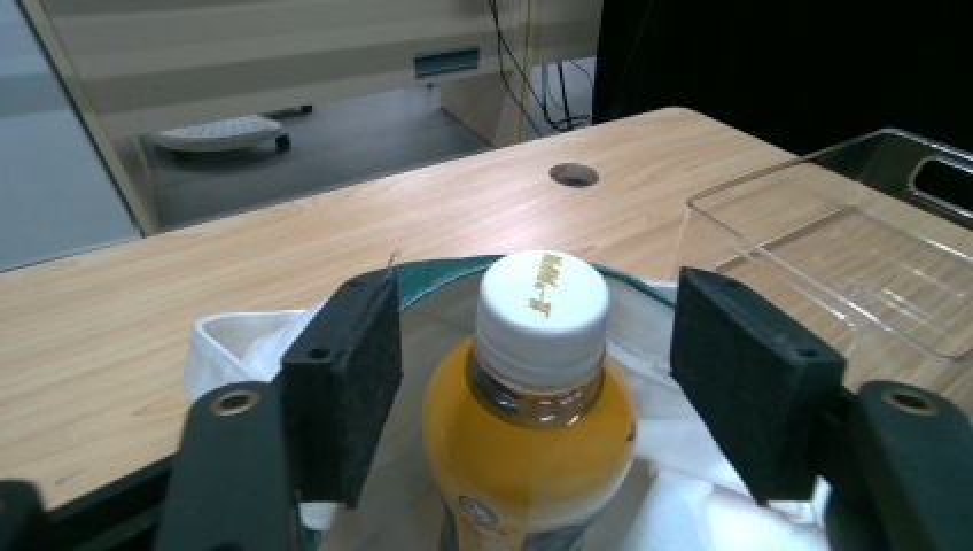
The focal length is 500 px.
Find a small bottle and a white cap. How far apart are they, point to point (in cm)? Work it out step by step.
Small bottle: pixel (528, 407), depth ≈ 11.5 cm
White cap: pixel (542, 308), depth ≈ 10.6 cm
Offset across the image ≈ 2.3 cm
Depth offset = 11.5 − 10.6 = 0.9 cm
Distance = √(offset across the image² + depth offset²) = √(2.3² + 0.9²) = 2.5 cm
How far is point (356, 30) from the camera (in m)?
1.306
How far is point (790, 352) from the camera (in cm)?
6.9
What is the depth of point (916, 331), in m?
0.340
